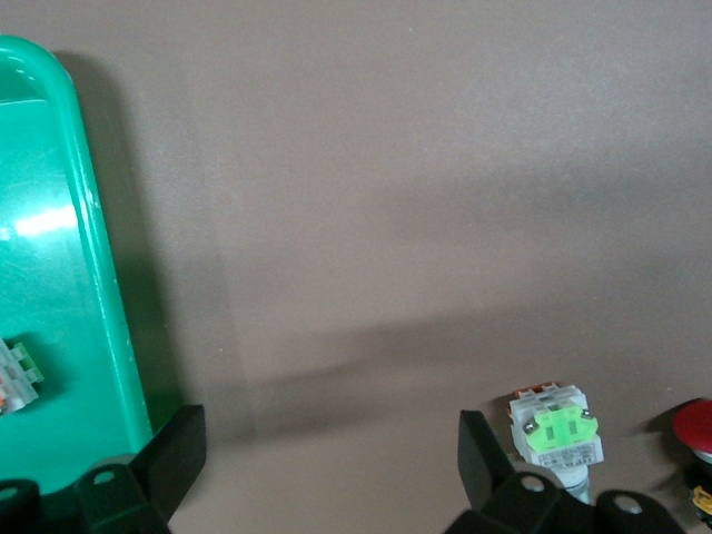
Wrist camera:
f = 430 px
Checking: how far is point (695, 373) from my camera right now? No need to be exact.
About 24cm.
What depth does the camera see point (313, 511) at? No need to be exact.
About 25cm.
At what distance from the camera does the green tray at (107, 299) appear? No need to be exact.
About 20cm.
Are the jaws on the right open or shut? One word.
open
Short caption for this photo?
Gripper over electrical parts and a tray
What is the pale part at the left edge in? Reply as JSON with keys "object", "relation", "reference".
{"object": "pale part", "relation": "in", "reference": "green tray"}
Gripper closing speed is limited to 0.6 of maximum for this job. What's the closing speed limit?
0.6 of maximum
